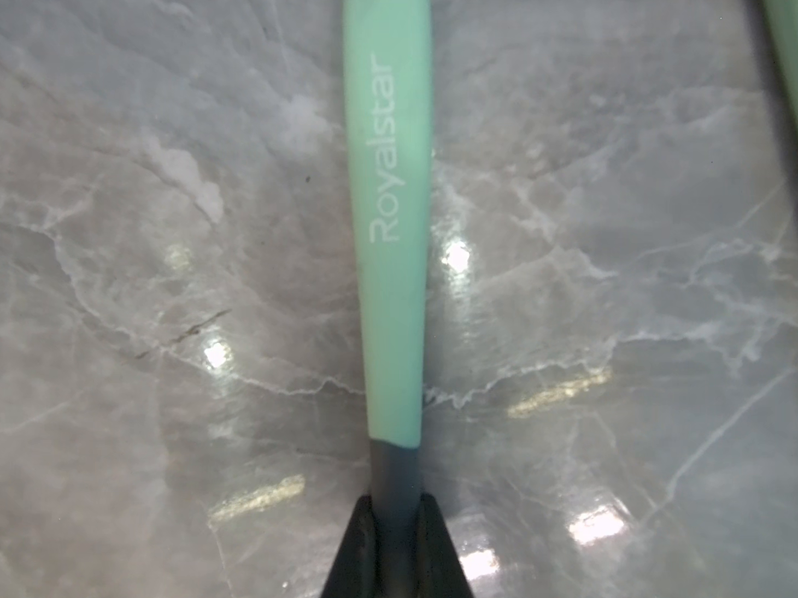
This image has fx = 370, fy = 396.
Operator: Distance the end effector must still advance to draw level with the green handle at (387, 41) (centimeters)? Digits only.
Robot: 1.9
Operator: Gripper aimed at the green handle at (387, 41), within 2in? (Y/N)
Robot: N
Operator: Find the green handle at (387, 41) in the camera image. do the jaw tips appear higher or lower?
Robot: lower
